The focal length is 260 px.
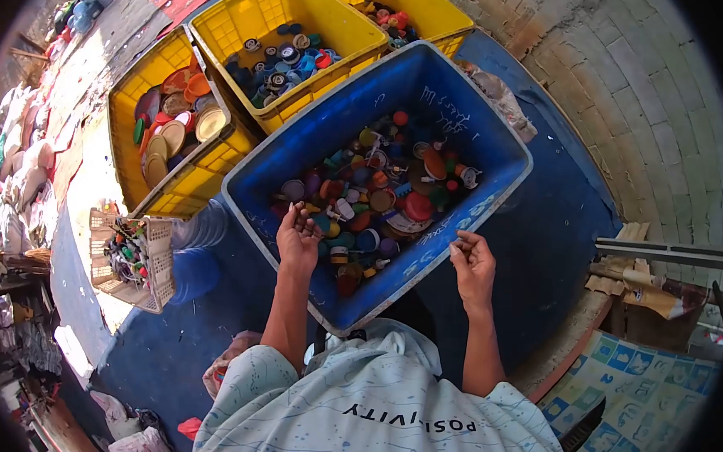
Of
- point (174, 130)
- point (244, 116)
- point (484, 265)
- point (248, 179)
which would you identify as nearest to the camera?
point (484, 265)

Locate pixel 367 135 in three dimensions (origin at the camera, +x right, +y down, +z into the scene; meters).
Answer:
(0.020, -0.303, 0.813)

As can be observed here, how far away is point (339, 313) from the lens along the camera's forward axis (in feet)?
1.827

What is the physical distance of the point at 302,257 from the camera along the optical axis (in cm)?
41.5

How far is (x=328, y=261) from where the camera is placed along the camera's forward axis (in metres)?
0.820

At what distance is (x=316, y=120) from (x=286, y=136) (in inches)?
3.32

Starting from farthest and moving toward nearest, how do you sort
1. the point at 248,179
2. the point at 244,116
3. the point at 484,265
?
the point at 244,116 → the point at 248,179 → the point at 484,265

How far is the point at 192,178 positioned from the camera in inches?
22.04

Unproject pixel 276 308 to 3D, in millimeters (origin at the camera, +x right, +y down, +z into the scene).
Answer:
(-142, 138, 394)

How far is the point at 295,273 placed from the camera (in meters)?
0.405

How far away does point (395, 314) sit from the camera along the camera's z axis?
1661mm

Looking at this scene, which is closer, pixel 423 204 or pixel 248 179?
pixel 248 179

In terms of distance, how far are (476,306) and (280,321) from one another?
31.5cm

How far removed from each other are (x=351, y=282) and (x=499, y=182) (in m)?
0.512

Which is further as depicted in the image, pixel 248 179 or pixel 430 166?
pixel 430 166

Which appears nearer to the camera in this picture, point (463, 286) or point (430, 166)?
point (463, 286)

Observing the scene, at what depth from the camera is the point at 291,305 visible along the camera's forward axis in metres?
0.394

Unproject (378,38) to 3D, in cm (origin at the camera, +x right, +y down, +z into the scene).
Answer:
(5.2, -52.4, 57.0)

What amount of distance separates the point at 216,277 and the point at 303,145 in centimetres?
103.9

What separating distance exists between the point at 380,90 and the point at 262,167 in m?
0.375

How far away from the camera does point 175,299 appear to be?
92.3 centimetres

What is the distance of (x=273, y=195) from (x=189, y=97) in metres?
0.517

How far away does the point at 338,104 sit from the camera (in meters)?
0.547
